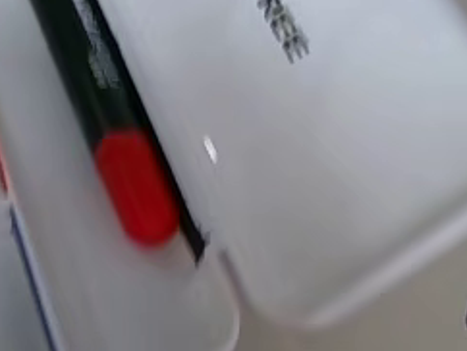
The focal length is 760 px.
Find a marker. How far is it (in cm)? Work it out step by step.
Position in the image: (83, 51)
Opposite edges: (71, 100), (128, 77)
Apparent span = sqrt((128 - 71)^2 + (100 - 77)^2) = 61 px
True span: about 2.0 cm
Depth = focal length * true span / apparent span = 760 * 2.0 / 61 = 24.9 cm
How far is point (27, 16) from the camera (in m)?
0.278
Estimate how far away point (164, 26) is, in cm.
24.8
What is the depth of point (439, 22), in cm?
17.4
